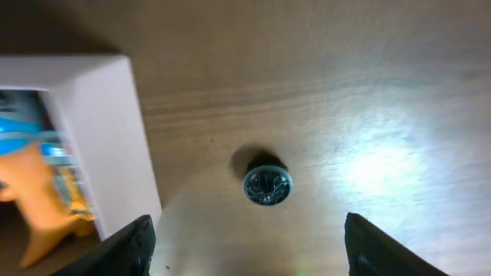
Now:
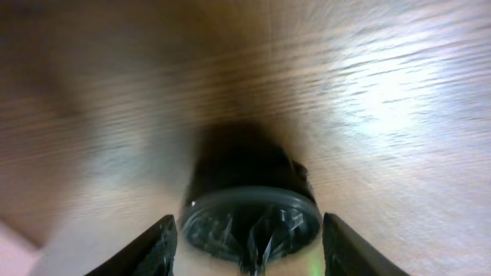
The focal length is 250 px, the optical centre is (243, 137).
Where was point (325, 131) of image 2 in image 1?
[291, 153]
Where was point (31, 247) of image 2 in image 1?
[160, 206]
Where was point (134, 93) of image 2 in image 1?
[235, 136]
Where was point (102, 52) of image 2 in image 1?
[231, 125]
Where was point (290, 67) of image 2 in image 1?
[280, 132]
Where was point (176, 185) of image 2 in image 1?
[237, 172]
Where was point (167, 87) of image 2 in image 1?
[245, 135]
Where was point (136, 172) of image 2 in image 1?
[225, 165]
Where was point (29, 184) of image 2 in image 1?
[183, 168]
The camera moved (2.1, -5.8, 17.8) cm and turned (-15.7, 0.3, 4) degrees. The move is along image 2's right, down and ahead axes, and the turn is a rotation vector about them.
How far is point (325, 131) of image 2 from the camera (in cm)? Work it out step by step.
In image 1: (291, 153)
Lens distortion: small
Corrected for the turn = (291, 153) rotated by (15.7, -0.3, -4) degrees = (289, 80)
Parallax in y = 80 - 131 = -51 px
Pixels from centre = 80 - 137 = -57 px
Depth = (focal length * move down - pixels from centre * move ahead) / parallax = (250 * (-5.8) - (-57) * 17.8) / (-51) = (-1450 - (-1014.6)) / (-51) = -435.4 / (-51) = 8.5 cm
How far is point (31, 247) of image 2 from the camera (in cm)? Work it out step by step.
In image 1: (160, 206)
Lens distortion: small
Corrected for the turn = (160, 206) rotated by (15.7, -0.3, -4) degrees = (164, 141)
Parallax in x = 164 - 31 = 133 px
Pixels from centre = 164 - 243 = -79 px
Depth = (focal length * move right - pixels from centre * move ahead) / parallax = (250 * 2.1 - (-79) * 17.8) / 133 = (525 - (-1406.2)) / 133 = 1931.2 / 133 = 14.5 cm
